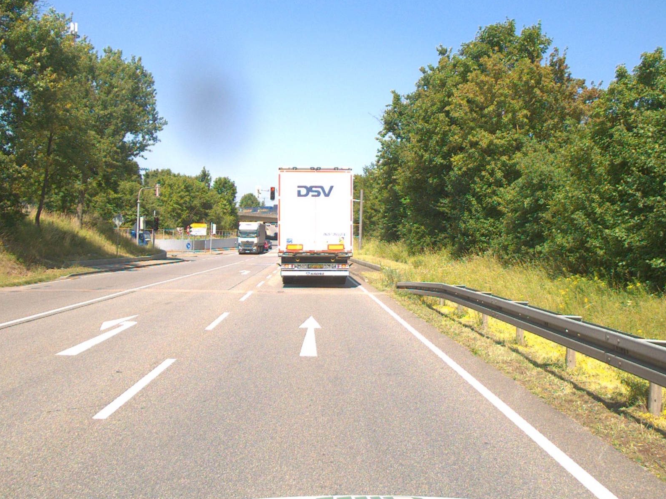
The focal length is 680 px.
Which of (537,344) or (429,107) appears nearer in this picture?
(537,344)

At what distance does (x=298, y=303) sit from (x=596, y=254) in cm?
729

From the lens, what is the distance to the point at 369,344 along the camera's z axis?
10398mm

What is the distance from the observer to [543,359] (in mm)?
8660

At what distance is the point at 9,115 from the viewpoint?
2988 cm

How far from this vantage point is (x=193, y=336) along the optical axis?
35.9 feet

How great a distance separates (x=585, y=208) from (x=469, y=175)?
13146 mm

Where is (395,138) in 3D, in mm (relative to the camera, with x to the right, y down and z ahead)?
(4824, -8123, 52019)

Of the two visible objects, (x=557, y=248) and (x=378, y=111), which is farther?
(x=378, y=111)

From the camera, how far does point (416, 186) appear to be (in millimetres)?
40671

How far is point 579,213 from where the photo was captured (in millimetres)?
17227

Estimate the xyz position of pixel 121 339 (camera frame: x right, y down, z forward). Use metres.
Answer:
(-3.28, 1.33, 10.54)

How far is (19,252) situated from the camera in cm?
3170

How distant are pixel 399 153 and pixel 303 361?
133 ft

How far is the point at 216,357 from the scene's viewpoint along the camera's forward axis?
29.2 ft

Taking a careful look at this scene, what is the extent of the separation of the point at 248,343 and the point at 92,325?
355 cm

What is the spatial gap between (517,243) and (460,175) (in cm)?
765

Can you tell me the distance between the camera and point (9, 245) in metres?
32.8

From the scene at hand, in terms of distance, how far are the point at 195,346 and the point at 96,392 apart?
3.07 meters

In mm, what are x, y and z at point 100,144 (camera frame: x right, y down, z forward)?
(-15380, -6606, 44726)

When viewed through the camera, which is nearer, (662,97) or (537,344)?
(537,344)

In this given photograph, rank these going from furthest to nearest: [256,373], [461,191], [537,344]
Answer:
[461,191] > [537,344] > [256,373]

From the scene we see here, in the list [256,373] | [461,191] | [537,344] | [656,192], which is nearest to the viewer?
[256,373]
